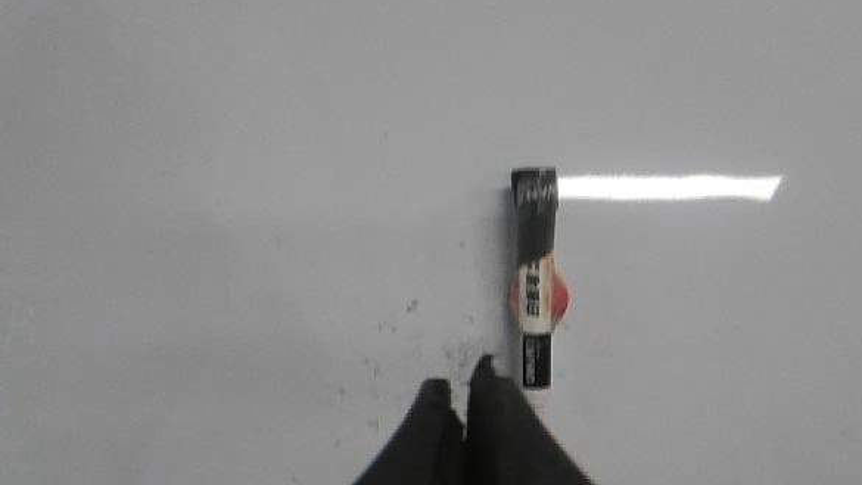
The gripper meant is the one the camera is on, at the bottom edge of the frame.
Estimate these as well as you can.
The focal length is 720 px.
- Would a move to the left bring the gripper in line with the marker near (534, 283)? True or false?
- false
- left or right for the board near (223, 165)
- left
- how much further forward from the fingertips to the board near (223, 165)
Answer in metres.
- ~0.263 m
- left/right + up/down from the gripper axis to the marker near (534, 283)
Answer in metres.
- right: 0.033 m and down: 0.055 m
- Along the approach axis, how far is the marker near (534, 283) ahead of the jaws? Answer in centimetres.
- ~22.0 cm
